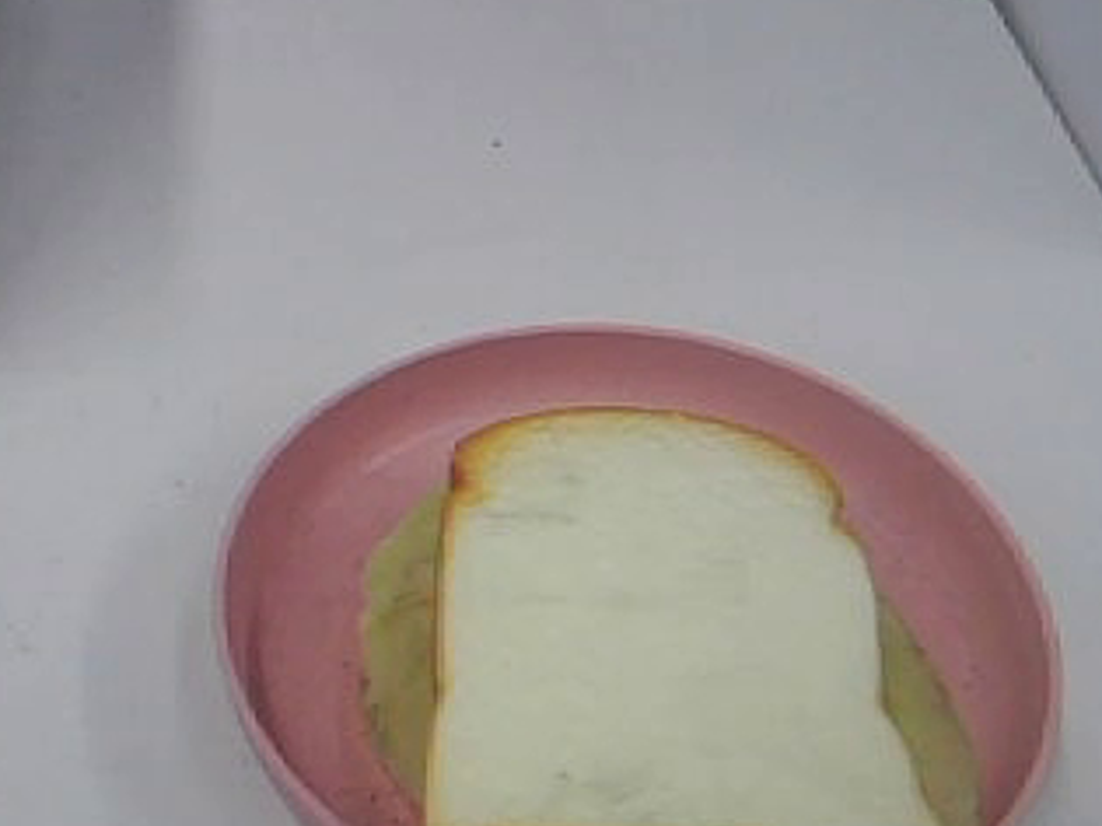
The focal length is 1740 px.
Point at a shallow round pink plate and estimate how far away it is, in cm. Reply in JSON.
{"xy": [348, 474], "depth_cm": 48.5}
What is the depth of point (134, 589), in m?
0.474
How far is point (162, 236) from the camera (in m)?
0.577
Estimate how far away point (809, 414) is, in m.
0.491
